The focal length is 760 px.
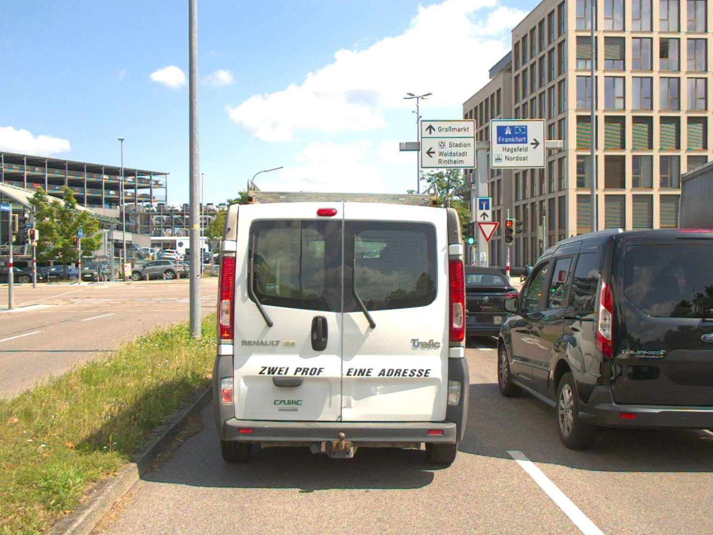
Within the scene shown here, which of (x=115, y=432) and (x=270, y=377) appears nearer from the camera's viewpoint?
(x=270, y=377)

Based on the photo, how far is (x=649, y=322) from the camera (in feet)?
19.1

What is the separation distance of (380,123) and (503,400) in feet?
68.0

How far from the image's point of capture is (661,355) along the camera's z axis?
572cm

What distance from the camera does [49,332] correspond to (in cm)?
1780

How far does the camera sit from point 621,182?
234 ft

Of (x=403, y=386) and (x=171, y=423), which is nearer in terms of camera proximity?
(x=403, y=386)

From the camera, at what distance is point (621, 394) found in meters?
5.78

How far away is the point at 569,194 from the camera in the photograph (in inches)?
2789

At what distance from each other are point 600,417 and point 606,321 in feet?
2.37

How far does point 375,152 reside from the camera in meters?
28.6

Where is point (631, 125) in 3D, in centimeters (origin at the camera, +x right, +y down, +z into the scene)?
(2584, -1275, 7134)

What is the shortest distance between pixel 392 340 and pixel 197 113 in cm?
874

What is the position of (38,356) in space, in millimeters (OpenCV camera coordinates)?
(-5407, 1447, 12860)

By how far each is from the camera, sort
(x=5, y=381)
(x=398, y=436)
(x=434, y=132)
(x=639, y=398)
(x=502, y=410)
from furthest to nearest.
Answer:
(x=434, y=132) > (x=5, y=381) > (x=502, y=410) > (x=639, y=398) > (x=398, y=436)

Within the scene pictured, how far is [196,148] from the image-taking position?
42.4 ft

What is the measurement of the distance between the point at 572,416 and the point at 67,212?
55.1 meters

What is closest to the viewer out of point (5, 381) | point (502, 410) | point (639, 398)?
point (639, 398)

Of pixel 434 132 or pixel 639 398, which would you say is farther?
pixel 434 132

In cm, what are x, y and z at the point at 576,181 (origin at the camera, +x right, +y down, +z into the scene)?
(2051, -763, 7088)

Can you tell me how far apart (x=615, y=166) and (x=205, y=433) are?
70199 mm

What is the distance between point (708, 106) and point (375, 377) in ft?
250

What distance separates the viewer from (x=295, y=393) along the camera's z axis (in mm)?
5153
